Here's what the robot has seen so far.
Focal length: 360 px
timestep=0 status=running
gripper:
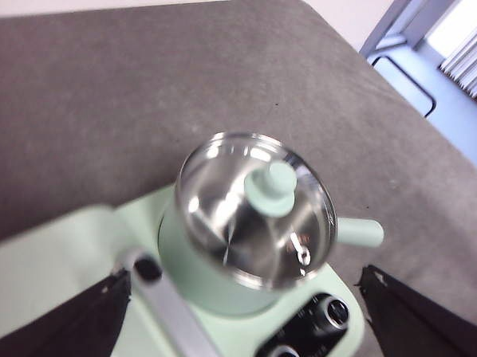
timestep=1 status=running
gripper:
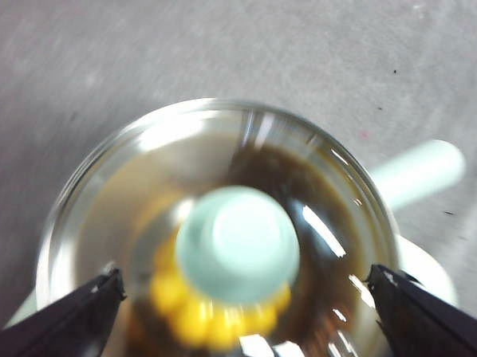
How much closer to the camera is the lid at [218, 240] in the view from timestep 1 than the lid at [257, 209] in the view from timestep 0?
7.3 inches

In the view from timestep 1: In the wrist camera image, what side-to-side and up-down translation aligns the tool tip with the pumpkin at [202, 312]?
left: 0.8 inches / down: 1.3 inches

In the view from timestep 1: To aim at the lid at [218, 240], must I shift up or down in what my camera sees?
up

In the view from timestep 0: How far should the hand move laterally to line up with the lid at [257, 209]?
right: 0.3 inches

